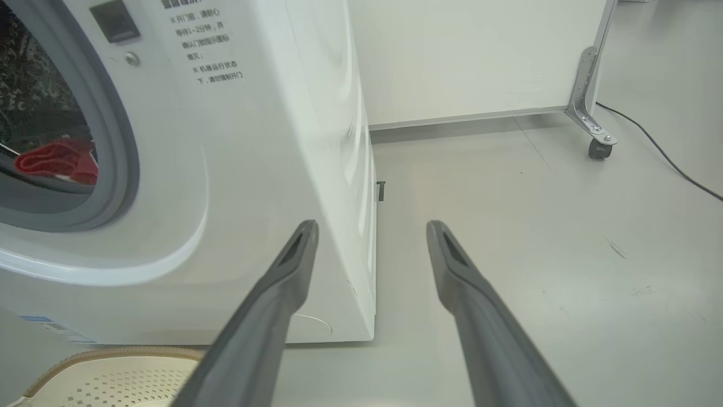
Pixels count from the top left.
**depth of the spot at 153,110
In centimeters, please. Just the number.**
19.0

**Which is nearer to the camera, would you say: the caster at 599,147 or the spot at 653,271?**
spot at 653,271

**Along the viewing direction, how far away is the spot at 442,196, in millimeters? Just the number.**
664

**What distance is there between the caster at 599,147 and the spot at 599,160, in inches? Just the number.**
1.4

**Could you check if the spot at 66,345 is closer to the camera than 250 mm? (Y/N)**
N

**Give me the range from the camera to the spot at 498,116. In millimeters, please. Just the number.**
790

